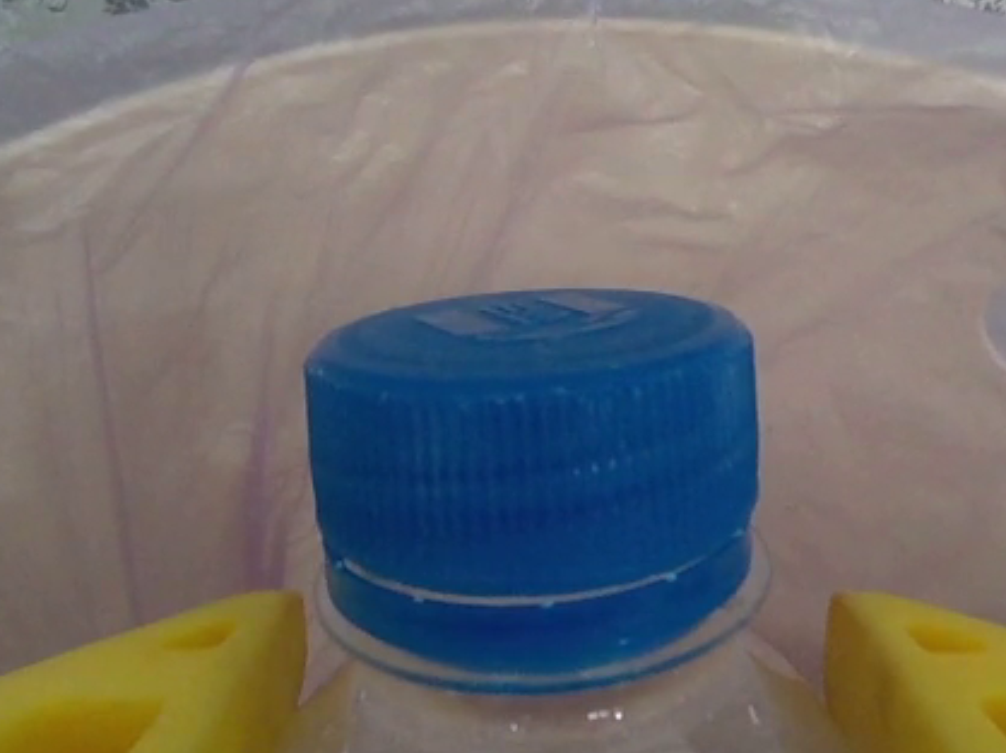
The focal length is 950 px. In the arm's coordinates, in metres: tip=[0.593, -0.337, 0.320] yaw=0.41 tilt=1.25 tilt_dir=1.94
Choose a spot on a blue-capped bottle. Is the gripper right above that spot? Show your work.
Blue-capped bottle: at (552, 698)
Going straight down, the gripper lands at: (569, 647)
Error right in the image ~ -0.003 m
Error up in the image ~ -0.012 m
Image right, in the arm's axes = (cos(yaw), sin(yaw)) = (cos(0.41), sin(0.41)) = (0.917, 0.399)
Image up, in the arm's axes = (-sin(yaw), cos(yaw)) = (-0.399, 0.917)
Move = error right * image right + error up * image up = -0.003 * (0.917, 0.399) + (-0.012) * (-0.399, 0.917) = (0.002, -0.012) m
Goal = tip + move = (0.593, -0.337) + (0.002, -0.012) = (0.595, -0.349) m
Length of the move = sqrt(0.002**2 + (-0.012)**2) = 0.012 m
Lined up (within 0.02 m)? 0.012 < 0.02, so yes
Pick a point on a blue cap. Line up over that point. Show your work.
Blue cap: at (535, 458)
Going straight down, the gripper lands at: (569, 647)
Error right in the image ~ -0.006 m
Error up in the image ~ -0.002 m
Image right, in the arm's axes = (cos(yaw), sin(yaw)) = (cos(0.41), sin(0.41)) = (0.917, 0.399)
Image up, in the arm's axes = (-sin(yaw), cos(yaw)) = (-0.399, 0.917)
Move = error right * image right + error up * image up = -0.006 * (0.917, 0.399) + (-0.002) * (-0.399, 0.917) = (-0.005, -0.004) m
Goal = tip + move = (0.593, -0.337) + (-0.005, -0.004) = (0.588, -0.341) m
Length of the move = sqrt((-0.005)**2 + (-0.004)**2) = 0.006 m
Lined up before the move (within 0.02 m)? 0.006 < 0.02, so yes
